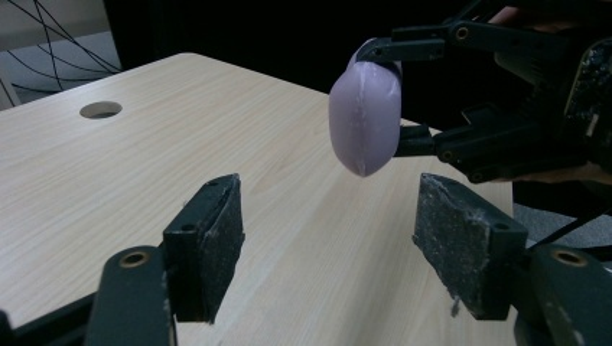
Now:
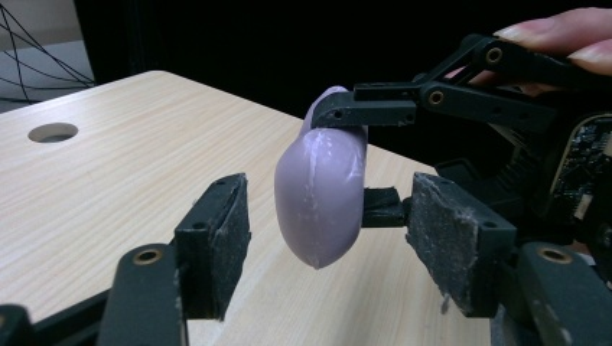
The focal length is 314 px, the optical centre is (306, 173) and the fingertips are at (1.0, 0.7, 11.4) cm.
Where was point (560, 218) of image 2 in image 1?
[575, 139]
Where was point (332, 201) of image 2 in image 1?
[377, 110]
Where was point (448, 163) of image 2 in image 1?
[474, 108]
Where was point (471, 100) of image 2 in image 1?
[492, 34]
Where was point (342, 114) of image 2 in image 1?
[382, 52]
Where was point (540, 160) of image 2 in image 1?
[555, 88]
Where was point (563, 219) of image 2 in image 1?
[577, 140]
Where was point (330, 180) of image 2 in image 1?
[376, 93]
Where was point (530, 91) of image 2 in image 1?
[546, 29]
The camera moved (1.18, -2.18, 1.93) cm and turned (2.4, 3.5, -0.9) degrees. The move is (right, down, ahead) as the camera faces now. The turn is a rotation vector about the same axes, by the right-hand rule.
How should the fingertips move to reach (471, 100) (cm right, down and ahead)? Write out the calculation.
Same point in image 1: (492, 34)
Lens distortion: small
Without the rotation = (492, 34) rotated by (-2.4, -3.5, 0.9) degrees = (466, 56)
Parallax in y = 56 - 100 = -44 px
Pixels from centre = 56 - 173 = -117 px
Depth = (focal length · move down - pixels from centre · move ahead) / parallax = (314 · (-2.18) - (-117) · 1.93) / (-44) = (-684.52 - (-225.81)) / (-44) = -458.71 / (-44) = 10.4 cm
Right of the camera = (x - centre x) · depth / focal length = (471 - 306) · 10.4 / 314 = 5.5 cm
Down from the camera = (y - centre y) · depth / focal length = (100 - 173) · 10.4 / 314 = -2.4 cm
Offset = (right, down, depth) - fingertips = (5.5, -2.4, 10.4) - (1.0, 0.7, 11.4) = (4.5, -3.1, -1.0) cm
Between the fingers? no
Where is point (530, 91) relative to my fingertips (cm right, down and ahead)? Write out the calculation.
Same point in image 1: (546, 29)
Lens distortion: small
Without the rotation = (546, 29) rotated by (-2.4, -3.5, 0.9) degrees = (515, 54)
Parallax in y = 54 - 91 = -37 px
Pixels from centre = 54 - 173 = -119 px
Depth = (focal length · move down - pixels from centre · move ahead) / parallax = (314 · (-2.18) - (-119) · 1.93) / (-37) = (-684.52 - (-229.67)) / (-37) = -454.85 / (-37) = 12.3 cm
Right of the camera = (x - centre x) · depth / focal length = (530 - 306) · 12.3 / 314 = 8.8 cm
Down from the camera = (y - centre y) · depth / focal length = (91 - 173) · 12.3 / 314 = -3.2 cm
Offset = (right, down, depth) - fingertips = (8.8, -3.2, 12.3) - (1.0, 0.7, 11.4) = (7.8, -3.9, 0.9) cm
Between the fingers? no
